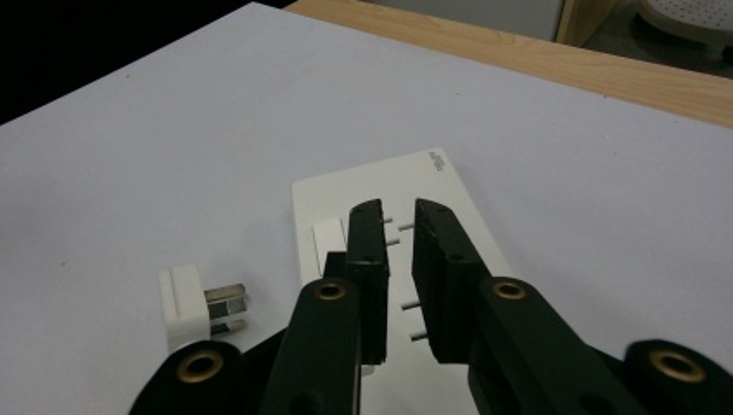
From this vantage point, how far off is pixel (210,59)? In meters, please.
Pixel (210,59) sits 0.37 m from the camera.
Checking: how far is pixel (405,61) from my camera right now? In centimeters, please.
The distance from the camera to pixel (405,61) is 32 cm.
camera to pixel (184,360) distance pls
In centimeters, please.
The range from the camera to pixel (184,360) is 6 cm.
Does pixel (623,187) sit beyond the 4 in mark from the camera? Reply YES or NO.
YES
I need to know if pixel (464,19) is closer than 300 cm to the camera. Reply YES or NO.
YES
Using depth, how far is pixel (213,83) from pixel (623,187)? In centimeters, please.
Straight-line distance, pixel (213,83) to pixel (623,187): 32 cm.
